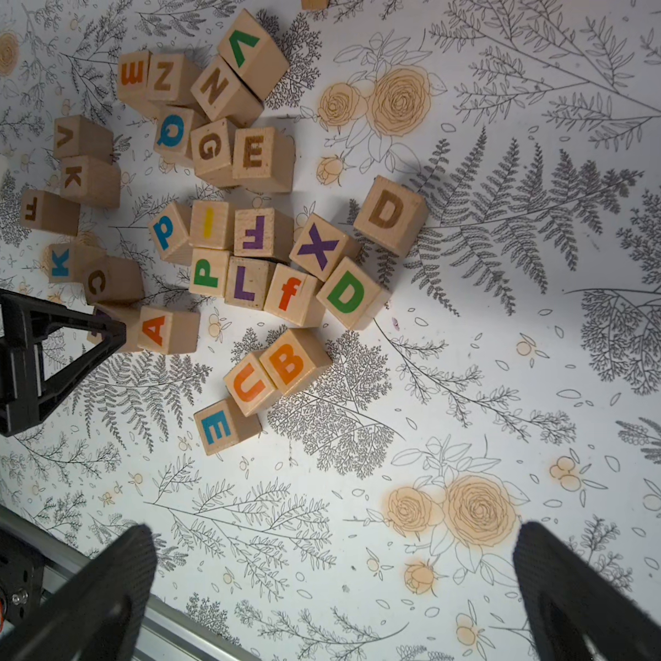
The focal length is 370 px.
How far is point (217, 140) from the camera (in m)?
0.246
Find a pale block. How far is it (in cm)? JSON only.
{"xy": [352, 297], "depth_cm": 21.4}
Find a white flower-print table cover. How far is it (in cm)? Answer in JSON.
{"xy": [598, 373], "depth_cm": 19.8}
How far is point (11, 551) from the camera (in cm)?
36.2
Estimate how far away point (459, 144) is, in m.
0.221
